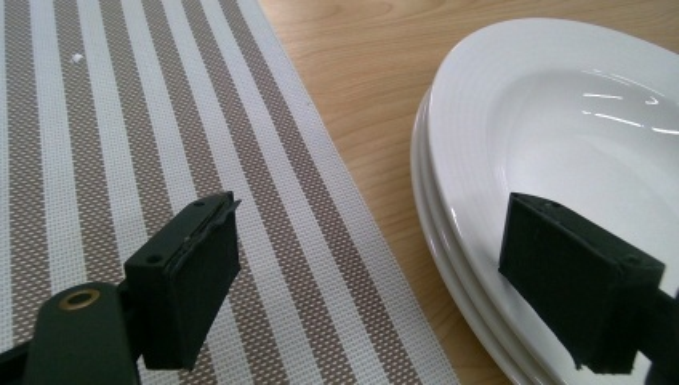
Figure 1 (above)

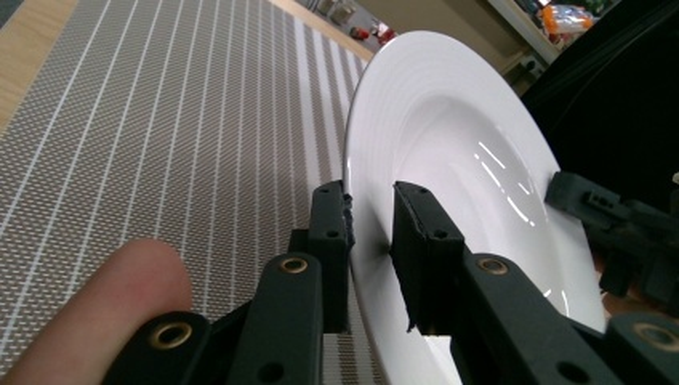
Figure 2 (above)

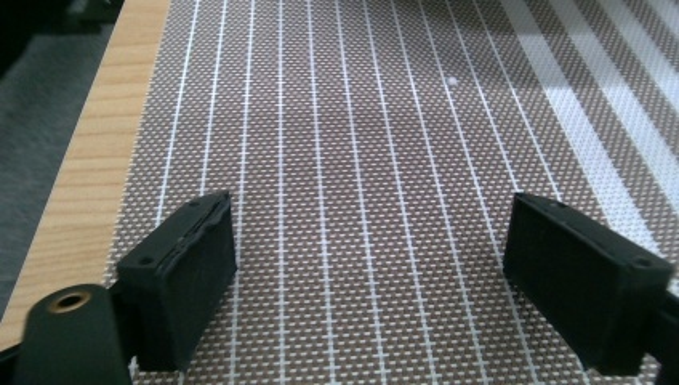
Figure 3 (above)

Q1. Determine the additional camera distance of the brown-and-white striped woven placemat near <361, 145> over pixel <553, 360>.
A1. Approx. 3.1 centimeters

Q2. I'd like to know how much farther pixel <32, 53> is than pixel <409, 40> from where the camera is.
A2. Approx. 85.2 centimeters

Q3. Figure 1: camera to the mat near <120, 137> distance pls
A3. Approx. 16.1 centimeters

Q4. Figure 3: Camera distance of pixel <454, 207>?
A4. Approx. 10.9 centimeters

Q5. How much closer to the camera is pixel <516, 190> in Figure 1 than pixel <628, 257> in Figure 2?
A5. 5.6 centimeters

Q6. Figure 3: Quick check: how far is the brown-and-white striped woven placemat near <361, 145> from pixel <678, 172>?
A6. Approx. 10.7 centimeters

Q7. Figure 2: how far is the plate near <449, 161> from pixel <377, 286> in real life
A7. Approx. 12.8 centimeters

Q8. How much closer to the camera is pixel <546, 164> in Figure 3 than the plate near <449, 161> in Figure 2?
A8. 8.1 centimeters

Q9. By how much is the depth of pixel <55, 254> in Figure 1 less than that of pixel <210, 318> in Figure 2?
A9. 2.5 centimeters

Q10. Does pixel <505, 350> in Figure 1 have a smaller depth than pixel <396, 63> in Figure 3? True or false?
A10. True

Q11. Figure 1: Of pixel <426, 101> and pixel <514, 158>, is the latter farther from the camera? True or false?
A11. True

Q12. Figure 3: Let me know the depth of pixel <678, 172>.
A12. Approx. 11.6 centimeters

